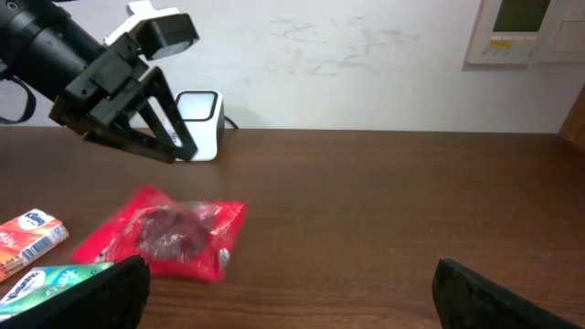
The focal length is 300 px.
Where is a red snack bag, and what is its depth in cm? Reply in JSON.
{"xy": [181, 236], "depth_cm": 28.8}
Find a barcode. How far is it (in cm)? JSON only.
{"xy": [43, 243], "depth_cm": 31.4}
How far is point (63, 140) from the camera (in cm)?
57.4
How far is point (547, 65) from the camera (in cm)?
54.9
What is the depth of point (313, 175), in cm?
46.7
